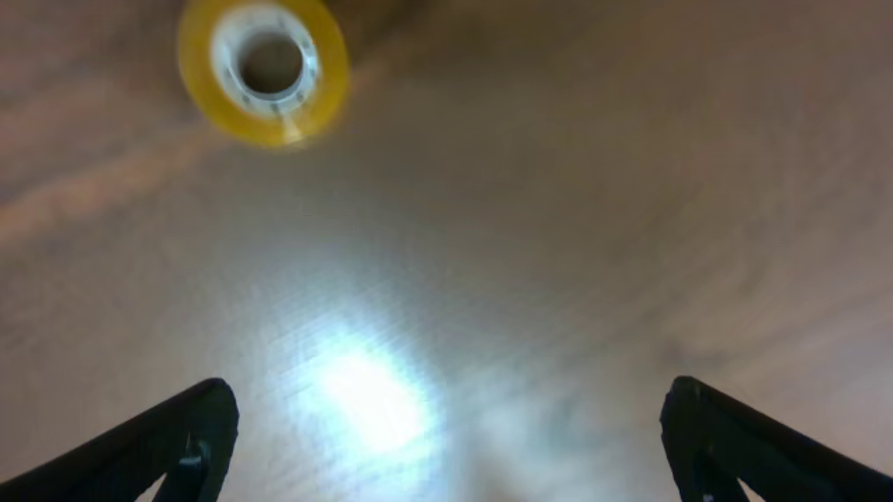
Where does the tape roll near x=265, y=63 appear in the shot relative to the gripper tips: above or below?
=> The tape roll near x=265, y=63 appears above the gripper tips in the shot.
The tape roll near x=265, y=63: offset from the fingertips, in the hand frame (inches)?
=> Looks like 2.6 inches left, 2.5 inches up and 4.3 inches forward.
